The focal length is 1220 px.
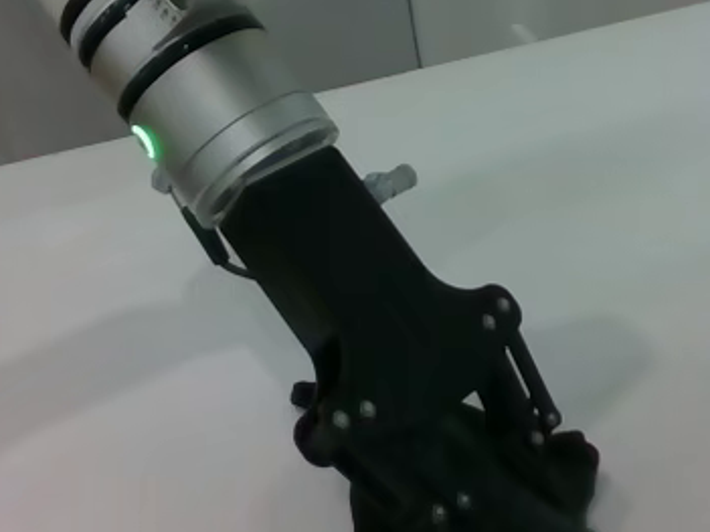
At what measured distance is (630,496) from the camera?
16.49 inches

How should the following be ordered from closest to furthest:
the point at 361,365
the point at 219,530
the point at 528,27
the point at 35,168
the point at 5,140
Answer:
the point at 361,365 < the point at 219,530 < the point at 35,168 < the point at 528,27 < the point at 5,140

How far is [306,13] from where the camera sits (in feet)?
7.162

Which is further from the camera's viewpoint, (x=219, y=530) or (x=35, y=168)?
(x=35, y=168)

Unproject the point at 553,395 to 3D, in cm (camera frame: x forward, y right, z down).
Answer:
(47.2, 7.6, 5.0)

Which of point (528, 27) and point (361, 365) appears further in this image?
point (528, 27)

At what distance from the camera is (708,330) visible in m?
0.493

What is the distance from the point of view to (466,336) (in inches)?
14.99

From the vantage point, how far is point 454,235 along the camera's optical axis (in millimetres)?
589

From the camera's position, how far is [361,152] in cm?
68.0

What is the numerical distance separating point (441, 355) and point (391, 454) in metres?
0.033

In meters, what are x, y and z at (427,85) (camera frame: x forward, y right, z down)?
(0.740, 0.044, -0.110)

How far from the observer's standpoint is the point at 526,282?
21.42 inches

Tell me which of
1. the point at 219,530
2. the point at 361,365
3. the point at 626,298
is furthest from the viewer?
the point at 626,298

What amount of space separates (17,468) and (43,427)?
0.94 inches

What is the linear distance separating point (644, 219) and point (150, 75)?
284mm

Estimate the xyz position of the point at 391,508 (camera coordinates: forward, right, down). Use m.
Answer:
(0.384, 0.011, 0.075)

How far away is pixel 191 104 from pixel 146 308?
224 millimetres

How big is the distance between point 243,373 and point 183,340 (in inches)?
1.67

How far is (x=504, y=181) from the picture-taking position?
62.7 cm

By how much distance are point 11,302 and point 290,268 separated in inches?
10.78

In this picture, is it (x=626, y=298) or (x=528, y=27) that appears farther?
(x=528, y=27)

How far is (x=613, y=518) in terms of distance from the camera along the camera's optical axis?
1.351ft
